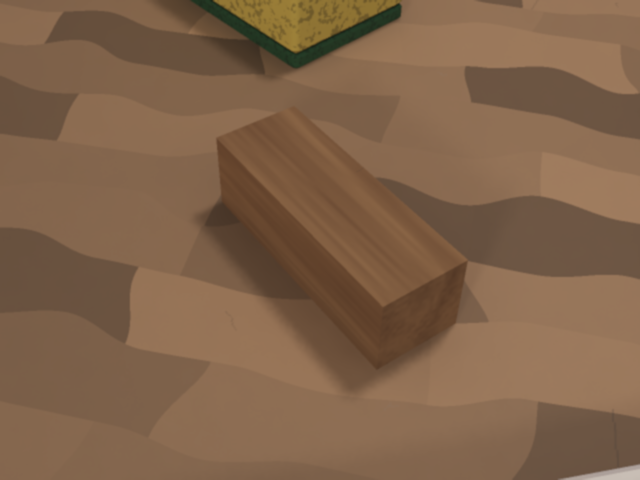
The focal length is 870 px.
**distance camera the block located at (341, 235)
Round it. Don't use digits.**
Twenty-two centimetres

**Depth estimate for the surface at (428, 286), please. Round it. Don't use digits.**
Twenty-one centimetres

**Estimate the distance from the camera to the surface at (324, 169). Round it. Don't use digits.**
Twenty-four centimetres

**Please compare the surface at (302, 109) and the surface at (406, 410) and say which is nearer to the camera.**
The surface at (406, 410)

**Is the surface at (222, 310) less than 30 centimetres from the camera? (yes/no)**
Yes

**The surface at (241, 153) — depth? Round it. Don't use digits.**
Twenty-five centimetres

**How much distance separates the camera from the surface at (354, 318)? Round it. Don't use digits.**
Twenty-two centimetres

